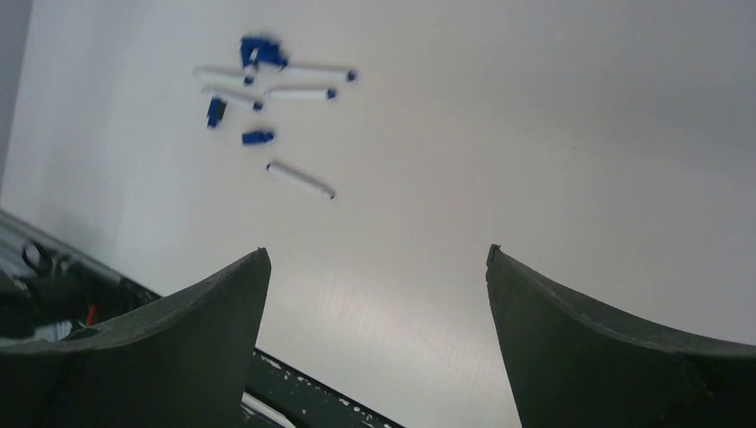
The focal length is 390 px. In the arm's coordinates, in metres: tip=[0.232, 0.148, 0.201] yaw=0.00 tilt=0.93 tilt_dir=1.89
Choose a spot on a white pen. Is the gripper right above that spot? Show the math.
White pen: at (276, 168)
Going straight down, the gripper lands at: (466, 228)
Error right in the picture: about -0.198 m
Error up in the picture: about 0.057 m
Picture right, in the arm's axes = (cos(yaw), sin(yaw)) = (cos(0.00), sin(0.00)) = (1.000, 0.000)
Picture up, in the arm's axes = (-sin(yaw), cos(yaw)) = (0.000, 1.000)
Move = error right * picture right + error up * picture up = -0.198 * (1.000, 0.000) + 0.057 * (0.000, 1.000) = (-0.198, 0.057) m
Target = tip + move = (0.232, 0.148) + (-0.198, 0.057) = (0.034, 0.205) m
Distance to move = sqrt((-0.198)^2 + 0.057^2) = 0.206 m
Lined up (within 0.02 m)? 0.206 >= 0.02, so no
